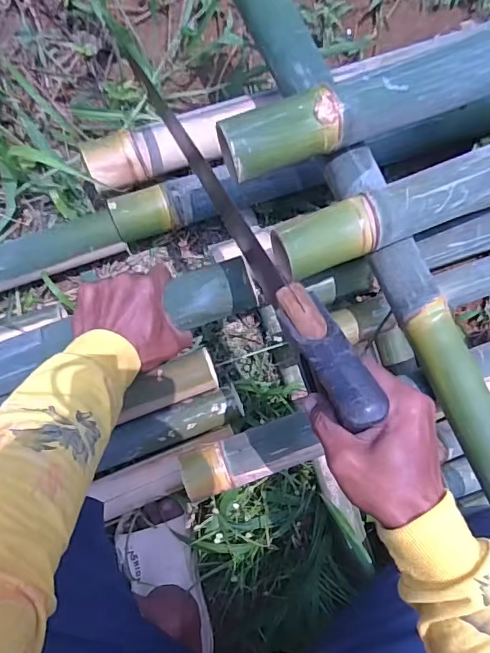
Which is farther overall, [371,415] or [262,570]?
[262,570]

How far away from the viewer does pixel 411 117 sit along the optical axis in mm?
517

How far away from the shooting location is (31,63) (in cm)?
75.5

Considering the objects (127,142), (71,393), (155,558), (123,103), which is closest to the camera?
(71,393)

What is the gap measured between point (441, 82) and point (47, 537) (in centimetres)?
52.1

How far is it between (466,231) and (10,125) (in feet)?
1.989

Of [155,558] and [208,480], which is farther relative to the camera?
[155,558]

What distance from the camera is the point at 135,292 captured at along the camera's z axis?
0.478m

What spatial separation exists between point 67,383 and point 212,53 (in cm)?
55.9

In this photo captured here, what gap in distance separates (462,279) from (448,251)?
1.54 inches

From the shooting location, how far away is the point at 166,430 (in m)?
0.594

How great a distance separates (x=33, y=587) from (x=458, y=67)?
562mm

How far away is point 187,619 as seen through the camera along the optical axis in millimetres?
529

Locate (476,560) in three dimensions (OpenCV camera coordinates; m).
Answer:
(0.150, 0.152, 0.268)

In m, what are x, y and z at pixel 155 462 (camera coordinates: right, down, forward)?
(-0.117, 0.185, 0.599)

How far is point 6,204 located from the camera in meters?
0.703

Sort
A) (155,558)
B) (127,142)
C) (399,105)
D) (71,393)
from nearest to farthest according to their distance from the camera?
(71,393), (399,105), (155,558), (127,142)

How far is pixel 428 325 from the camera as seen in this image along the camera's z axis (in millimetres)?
489

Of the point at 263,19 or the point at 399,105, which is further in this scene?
the point at 263,19

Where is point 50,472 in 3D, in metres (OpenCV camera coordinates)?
(-0.132, 0.103, 0.314)

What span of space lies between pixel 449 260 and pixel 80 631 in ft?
1.932

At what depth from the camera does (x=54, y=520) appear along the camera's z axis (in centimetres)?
29.7

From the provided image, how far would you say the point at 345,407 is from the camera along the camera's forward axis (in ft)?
0.965
